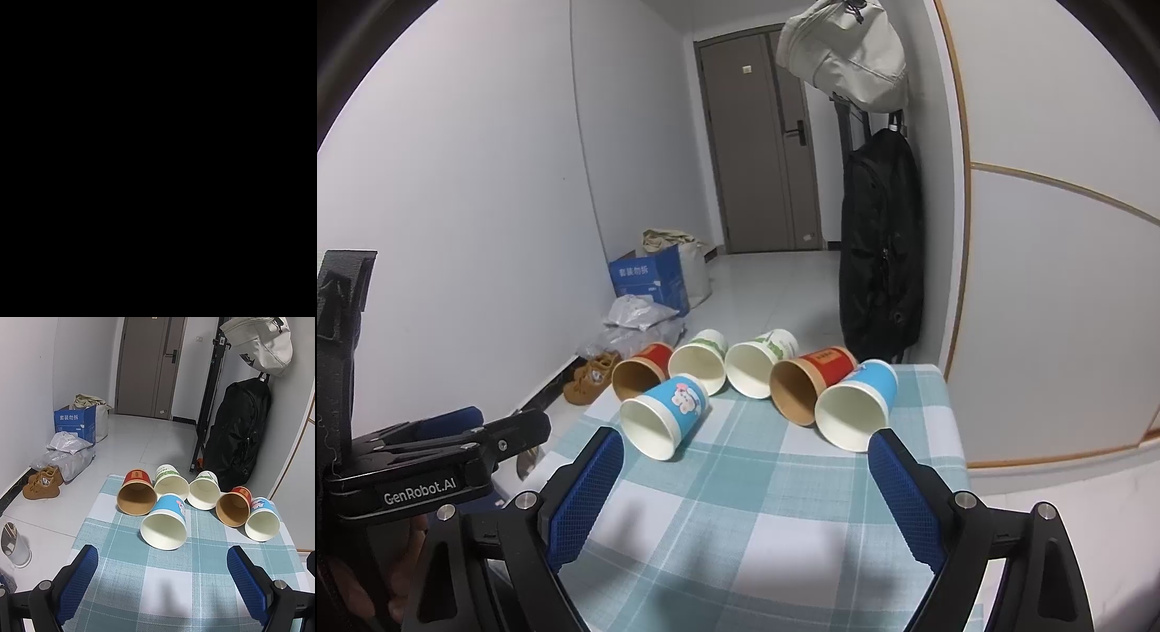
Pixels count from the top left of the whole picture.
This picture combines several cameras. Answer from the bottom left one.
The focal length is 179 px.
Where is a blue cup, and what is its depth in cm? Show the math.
Pixel: (165, 524)
Edge pixels: (151, 510), (186, 537)
Size in the image = √((186 − 151)² + (537 − 510)²) = 44 px
Real size ≈ 6.8 cm
Distance = focal length × real size ÷ size in the image = 179 × 6.8 ÷ 44 = 27.7 cm
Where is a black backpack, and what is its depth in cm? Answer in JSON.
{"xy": [237, 437], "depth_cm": 54.3}
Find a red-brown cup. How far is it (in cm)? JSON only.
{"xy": [137, 496], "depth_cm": 35.8}
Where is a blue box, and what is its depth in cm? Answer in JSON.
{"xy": [75, 423], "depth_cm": 116.7}
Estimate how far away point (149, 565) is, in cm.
25.9
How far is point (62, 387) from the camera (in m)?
1.100
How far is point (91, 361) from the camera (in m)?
1.384
